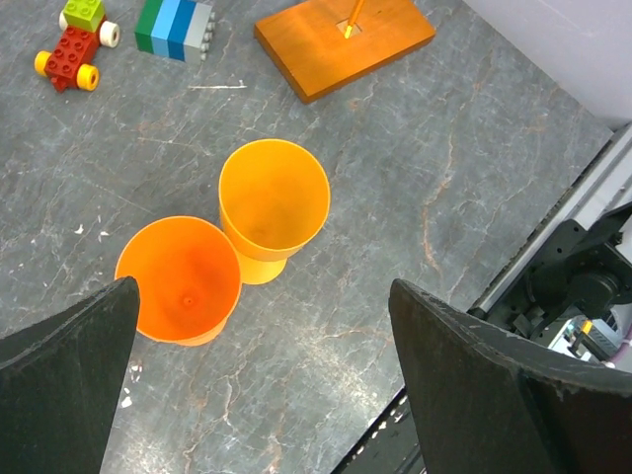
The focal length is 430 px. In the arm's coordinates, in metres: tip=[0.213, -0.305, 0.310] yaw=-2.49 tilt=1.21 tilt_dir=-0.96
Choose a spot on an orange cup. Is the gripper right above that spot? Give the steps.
Orange cup: at (179, 259)
Going straight down, the gripper lands at: (233, 351)
Error right in the image ≈ -0.049 m
Error up in the image ≈ 0.064 m
Image right, in the arm's axes = (cos(yaw), sin(yaw)) = (cos(-2.49), sin(-2.49)) = (-0.795, -0.606)
Image up, in the arm's axes = (-sin(yaw), cos(yaw)) = (0.606, -0.795)
Move = error right × image right + error up × image up = -0.049 × (-0.795, -0.606) + 0.064 × (0.606, -0.795) = (0.078, -0.021) m
Target = tip + move = (0.213, -0.305) + (0.078, -0.021) = (0.291, -0.326) m
Distance to move = √(0.078² + (-0.021)²) = 0.081 m
Lined up (within 0.02 m)? 0.081 ≥ 0.02, so no
